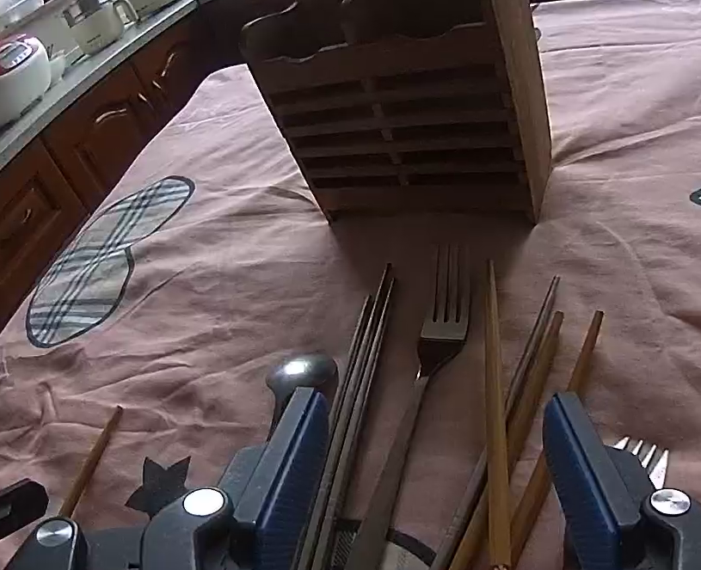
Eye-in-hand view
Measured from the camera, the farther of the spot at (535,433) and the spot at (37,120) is the spot at (37,120).
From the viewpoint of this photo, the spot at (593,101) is thirty-four centimetres away.
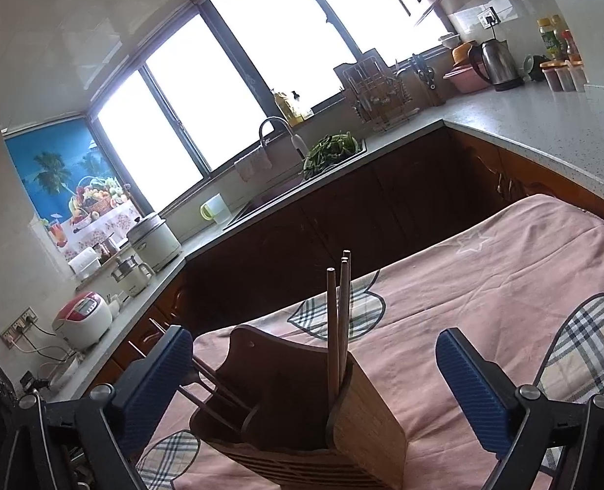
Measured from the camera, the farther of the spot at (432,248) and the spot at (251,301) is the spot at (251,301).
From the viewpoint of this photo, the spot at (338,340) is eighteen centimetres away.
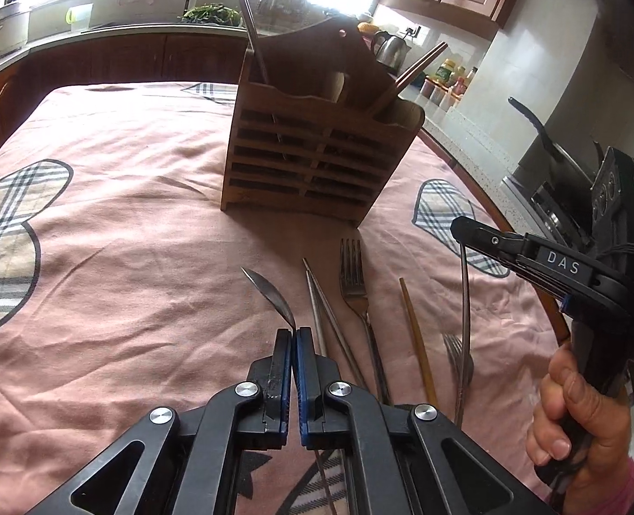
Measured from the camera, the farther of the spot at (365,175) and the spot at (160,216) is the spot at (365,175).
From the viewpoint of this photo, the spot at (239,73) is one hundred two centimetres away.
